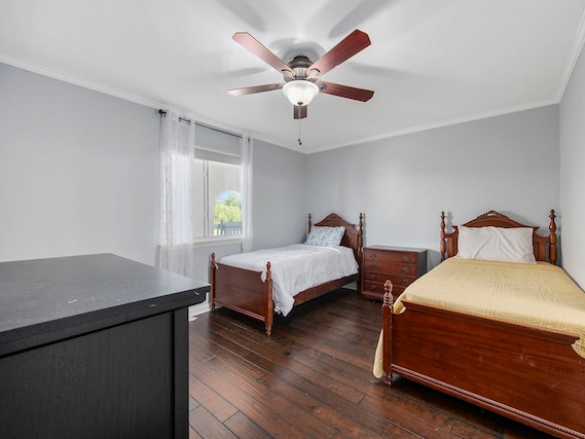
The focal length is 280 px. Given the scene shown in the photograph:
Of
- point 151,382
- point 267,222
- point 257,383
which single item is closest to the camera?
point 151,382

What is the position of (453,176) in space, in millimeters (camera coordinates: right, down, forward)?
(2056, -548, 3555)

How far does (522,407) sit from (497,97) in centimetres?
278

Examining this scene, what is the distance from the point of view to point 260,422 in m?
1.60

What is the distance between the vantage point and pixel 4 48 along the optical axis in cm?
202

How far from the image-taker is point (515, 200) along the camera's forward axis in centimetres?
317

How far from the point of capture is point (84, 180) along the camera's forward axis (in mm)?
2524

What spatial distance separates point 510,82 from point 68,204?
4102 millimetres

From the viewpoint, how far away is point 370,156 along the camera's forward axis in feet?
14.0

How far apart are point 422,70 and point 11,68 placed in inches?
128

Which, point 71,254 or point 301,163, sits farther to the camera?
point 301,163

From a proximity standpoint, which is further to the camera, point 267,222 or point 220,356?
point 267,222

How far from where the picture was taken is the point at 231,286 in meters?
3.15

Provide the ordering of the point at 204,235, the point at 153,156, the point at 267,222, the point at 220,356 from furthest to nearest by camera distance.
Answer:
the point at 267,222 > the point at 204,235 > the point at 153,156 > the point at 220,356

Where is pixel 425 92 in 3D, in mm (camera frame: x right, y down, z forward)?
(1286, -1235, 2706)

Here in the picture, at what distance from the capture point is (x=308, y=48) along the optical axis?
1994 mm

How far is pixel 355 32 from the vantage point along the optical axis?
146 cm

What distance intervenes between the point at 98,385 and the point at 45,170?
255cm

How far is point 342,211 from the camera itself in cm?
458

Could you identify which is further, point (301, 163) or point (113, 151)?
point (301, 163)

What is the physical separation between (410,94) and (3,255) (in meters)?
3.76

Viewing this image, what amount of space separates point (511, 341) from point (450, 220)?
7.62 feet

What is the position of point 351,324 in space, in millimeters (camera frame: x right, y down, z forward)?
(626, 1121, 2979)
